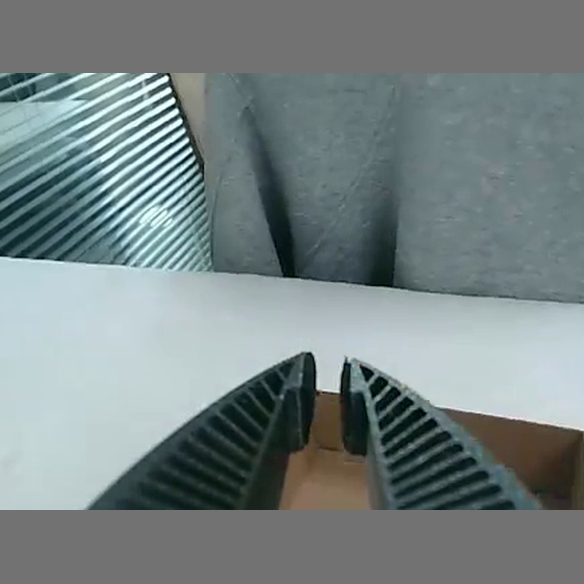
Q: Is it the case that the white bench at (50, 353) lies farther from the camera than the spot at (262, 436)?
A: Yes
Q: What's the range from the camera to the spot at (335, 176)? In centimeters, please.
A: 47.9
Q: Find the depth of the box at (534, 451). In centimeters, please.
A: 29.1
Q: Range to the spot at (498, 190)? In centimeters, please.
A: 41.4
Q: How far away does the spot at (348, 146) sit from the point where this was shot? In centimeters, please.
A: 45.4
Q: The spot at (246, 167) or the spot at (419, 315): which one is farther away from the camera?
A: spot at (246, 167)
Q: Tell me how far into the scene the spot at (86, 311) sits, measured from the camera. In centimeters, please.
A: 50.5
